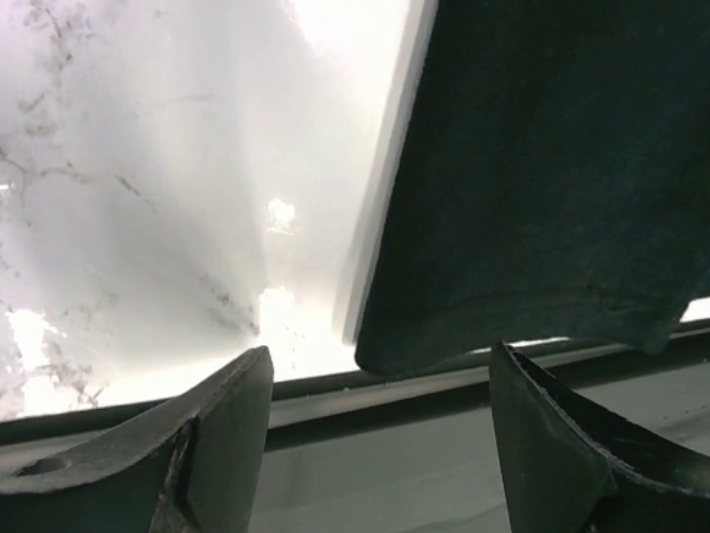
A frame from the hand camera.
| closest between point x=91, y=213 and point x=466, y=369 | point x=91, y=213 |
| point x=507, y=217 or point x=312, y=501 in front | point x=507, y=217 |
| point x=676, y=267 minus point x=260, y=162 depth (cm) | 6.2 |
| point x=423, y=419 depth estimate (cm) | 20.5 |
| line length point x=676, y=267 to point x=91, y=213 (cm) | 18.0 |
